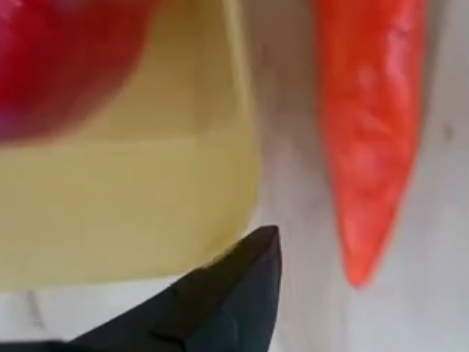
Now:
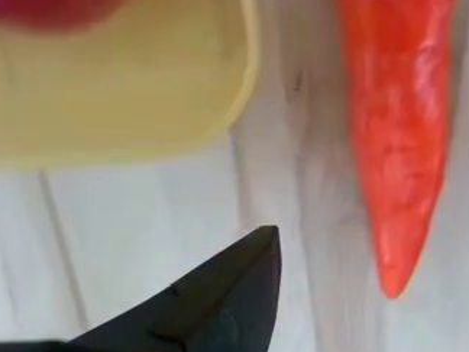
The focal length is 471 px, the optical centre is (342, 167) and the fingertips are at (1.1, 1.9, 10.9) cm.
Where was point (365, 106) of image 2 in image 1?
[335, 90]
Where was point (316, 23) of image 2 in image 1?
[287, 0]
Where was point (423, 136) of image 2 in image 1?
[394, 123]
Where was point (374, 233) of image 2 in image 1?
[340, 220]
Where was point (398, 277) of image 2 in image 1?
[363, 265]
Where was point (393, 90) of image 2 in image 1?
[364, 73]
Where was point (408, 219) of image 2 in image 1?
[376, 207]
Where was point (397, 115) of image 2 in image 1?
[367, 99]
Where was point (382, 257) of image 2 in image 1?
[348, 244]
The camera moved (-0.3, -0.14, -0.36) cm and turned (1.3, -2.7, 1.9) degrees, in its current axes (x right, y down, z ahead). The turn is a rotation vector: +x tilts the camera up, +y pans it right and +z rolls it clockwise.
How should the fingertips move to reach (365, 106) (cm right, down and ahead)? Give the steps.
Same point in image 1: (335, 90)
Lens distortion: small
With the camera's turn undone = (335, 90) rotated by (-1.3, 2.7, -1.9) degrees = (355, 101)
Shift in x = 355 - 365 = -10 px
Pixels from centre = 355 - 342 = 13 px
Depth = (focal length · move right - pixels from centre · move ahead) / shift = (471 · (-0.3) - 13 · (-0.36)) / (-10) = (-141.3 - (-4.68)) / (-10) = -136.62 / (-10) = 13.7 cm
Right of the camera = (x - centre x) · depth / focal length = (365 - 342) · 13.7 / 471 = 0.7 cm
Down from the camera = (y - centre y) · depth / focal length = (106 - 167) · 13.7 / 471 = -1.8 cm
Offset = (right, down, depth) - fingertips = (0.7, -1.8, 13.7) - (1.1, 1.9, 10.9) = (-0.4, -3.7, 2.8) cm
Would closing now pinch that exact spot? no
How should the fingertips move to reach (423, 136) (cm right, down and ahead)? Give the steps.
Same point in image 1: (394, 123)
Lens distortion: small
With the camera's turn undone = (394, 123) rotated by (-1.3, 2.7, -1.9) degrees = (415, 131)
Shift in x = 415 - 423 = -8 px, too small to triangulate
Depth ≈ 13.1 cm
Right of the camera = (x - centre x) · depth / focal length = (423 - 342) · 13.1 / 471 = 2.3 cm
Down from the camera = (y - centre y) · depth / focal length = (136 - 167) · 13.1 / 471 = -0.9 cm
Offset = (right, down, depth) - fingertips = (2.3, -0.9, 13.1) - (1.1, 1.9, 10.9) = (1.2, -2.8, 2.2) cm
Would closing now pinch that exact spot? no
